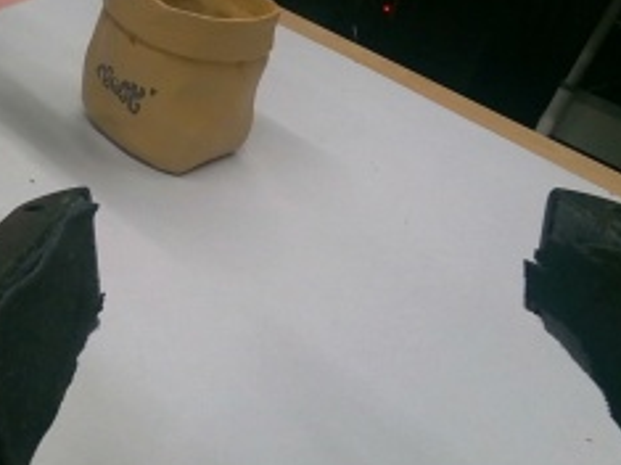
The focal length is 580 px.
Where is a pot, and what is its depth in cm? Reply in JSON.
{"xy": [175, 77], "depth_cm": 24.0}
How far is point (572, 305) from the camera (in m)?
0.08
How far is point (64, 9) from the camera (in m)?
0.40
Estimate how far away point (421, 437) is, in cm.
18.0
